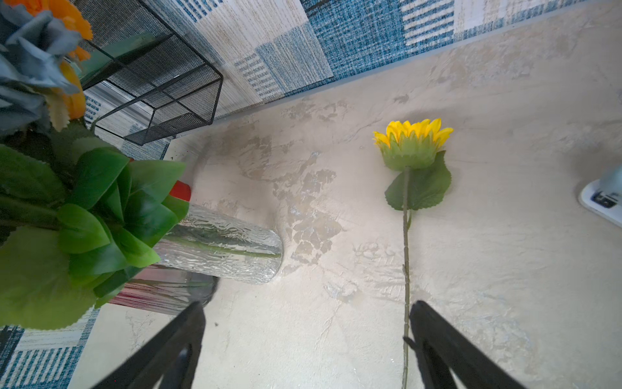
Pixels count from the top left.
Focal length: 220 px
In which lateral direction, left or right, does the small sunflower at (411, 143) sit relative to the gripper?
Right.
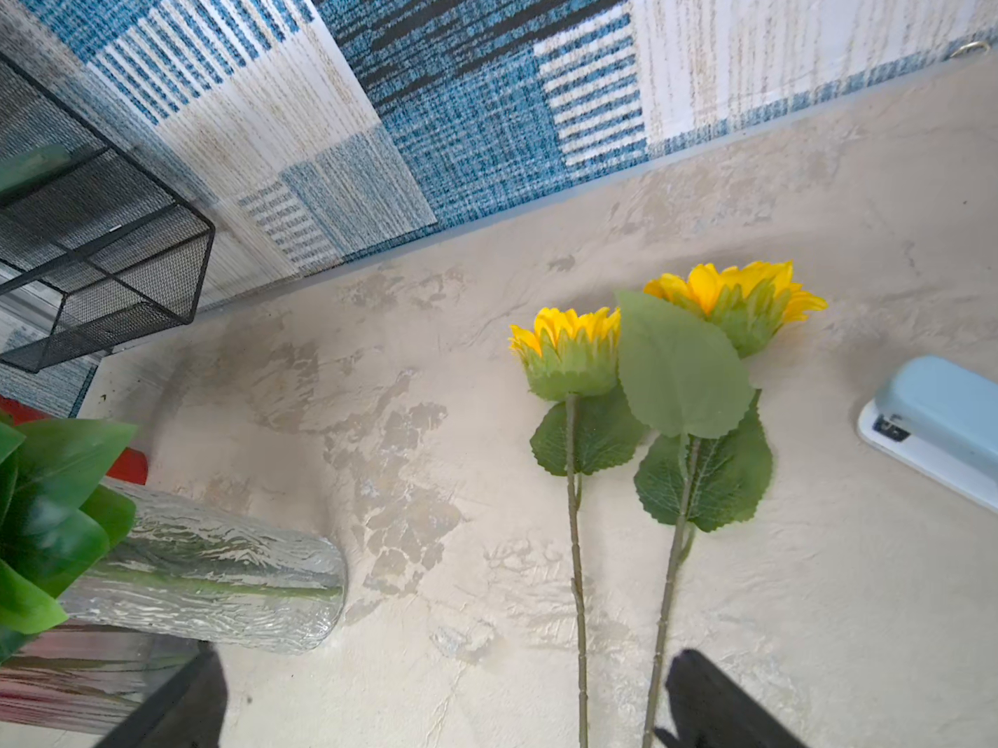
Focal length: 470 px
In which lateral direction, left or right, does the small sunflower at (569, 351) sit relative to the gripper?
Right.
